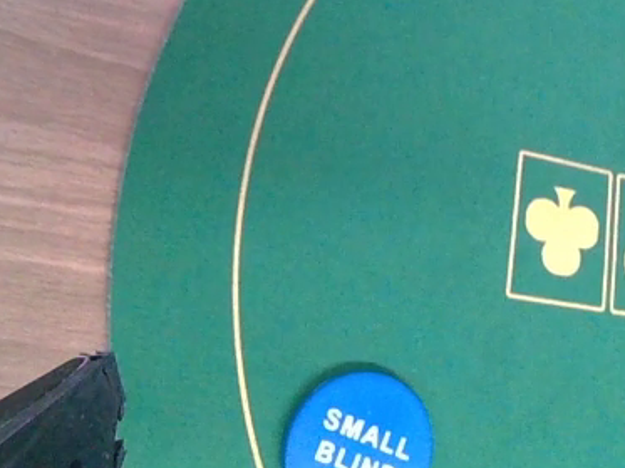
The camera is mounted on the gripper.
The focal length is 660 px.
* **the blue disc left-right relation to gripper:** Left.
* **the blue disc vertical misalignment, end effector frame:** 9.5 centimeters down.
